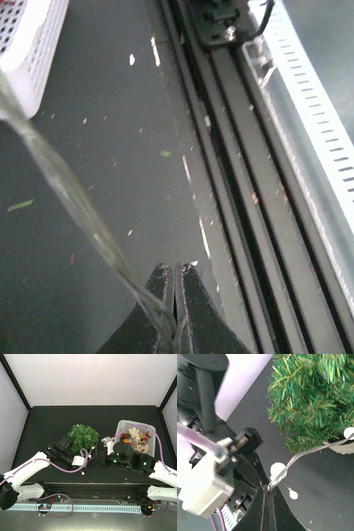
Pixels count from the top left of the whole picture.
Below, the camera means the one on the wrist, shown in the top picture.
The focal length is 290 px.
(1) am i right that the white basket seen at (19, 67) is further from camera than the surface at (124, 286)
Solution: no
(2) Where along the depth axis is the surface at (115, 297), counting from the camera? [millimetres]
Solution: Around 237 mm.
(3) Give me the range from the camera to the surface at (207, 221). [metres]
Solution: It's roughly 0.27 m from the lens.
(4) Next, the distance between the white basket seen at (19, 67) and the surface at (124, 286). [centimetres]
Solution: Best guess: 19 cm.
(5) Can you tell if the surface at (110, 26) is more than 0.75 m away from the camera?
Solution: no
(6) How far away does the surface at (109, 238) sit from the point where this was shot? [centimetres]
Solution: Around 26 cm.
